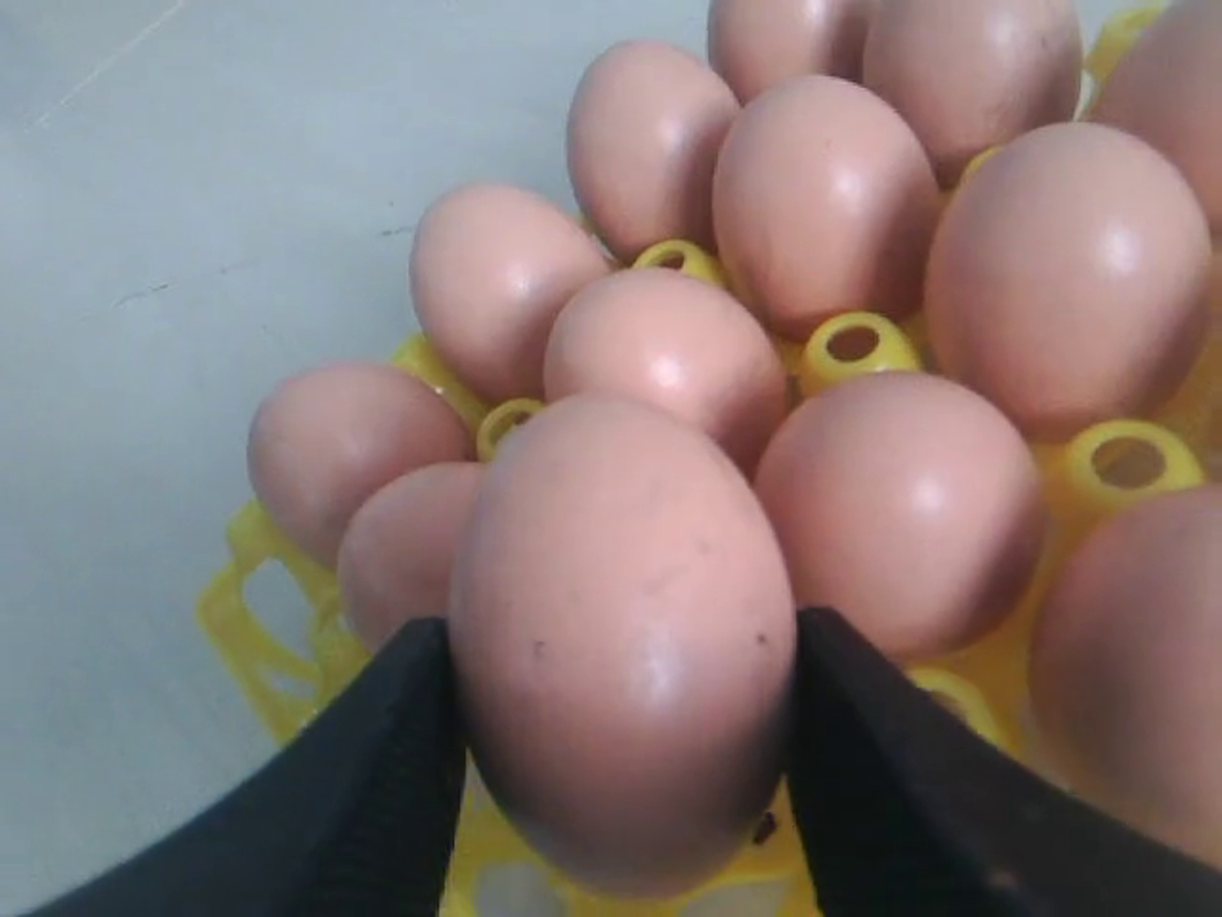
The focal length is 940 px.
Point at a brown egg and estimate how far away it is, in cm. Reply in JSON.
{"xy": [623, 640], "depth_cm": 9.4}
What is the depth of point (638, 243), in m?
0.210
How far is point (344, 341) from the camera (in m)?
0.313
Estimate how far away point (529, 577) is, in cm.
9.8
